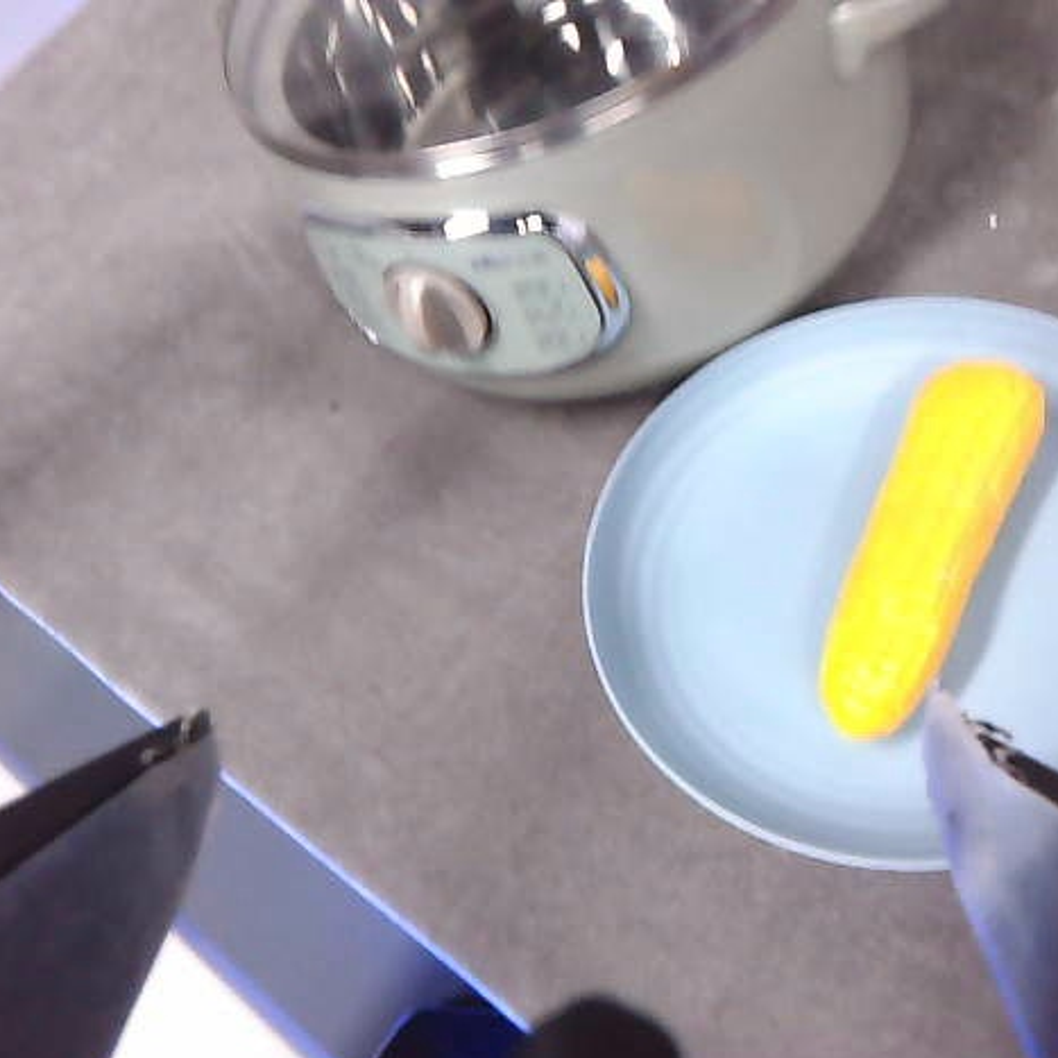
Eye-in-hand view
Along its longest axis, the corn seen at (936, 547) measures 12.9 cm.
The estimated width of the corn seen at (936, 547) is 3.6 cm.
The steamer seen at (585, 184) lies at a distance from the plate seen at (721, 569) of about 13.7 cm.
